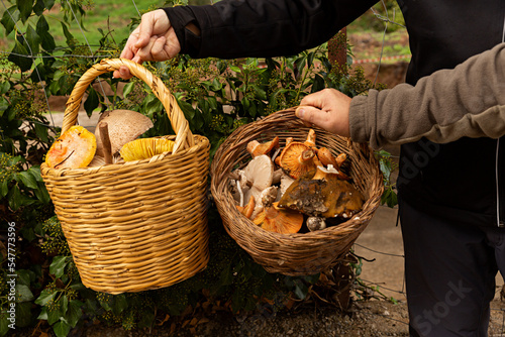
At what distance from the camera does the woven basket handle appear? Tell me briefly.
Maybe 94.0 centimetres.
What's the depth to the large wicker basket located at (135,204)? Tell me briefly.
Maybe 91.4 centimetres.
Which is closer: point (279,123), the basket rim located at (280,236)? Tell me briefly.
The basket rim located at (280,236).
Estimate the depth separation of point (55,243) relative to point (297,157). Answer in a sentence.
I'd say 16.0 centimetres.
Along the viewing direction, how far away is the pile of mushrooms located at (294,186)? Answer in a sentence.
The camera is 97.6 centimetres from the pile of mushrooms located at (294,186).
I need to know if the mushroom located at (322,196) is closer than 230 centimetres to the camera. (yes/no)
yes
